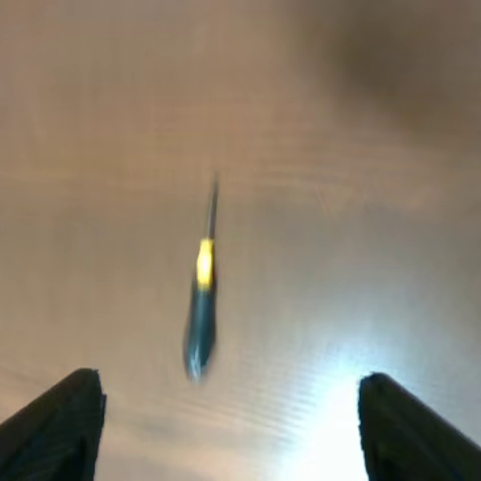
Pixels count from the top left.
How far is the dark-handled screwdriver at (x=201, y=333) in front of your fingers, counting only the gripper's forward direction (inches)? 7.6 in
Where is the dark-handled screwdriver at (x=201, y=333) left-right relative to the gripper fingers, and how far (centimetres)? left 2.3 cm
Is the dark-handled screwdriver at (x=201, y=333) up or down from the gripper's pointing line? down
